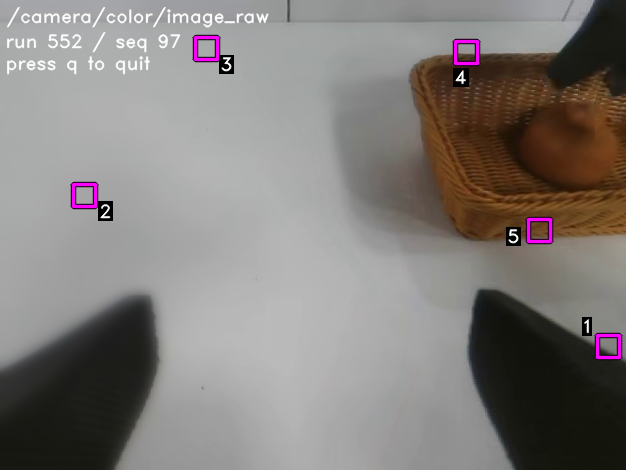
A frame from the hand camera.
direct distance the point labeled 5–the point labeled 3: 44.3cm.
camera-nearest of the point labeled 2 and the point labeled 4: The point labeled 2.
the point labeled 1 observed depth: 40.3cm.
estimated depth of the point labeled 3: 63.2cm.
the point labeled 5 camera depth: 43.6cm.
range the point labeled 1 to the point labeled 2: 46.8cm.
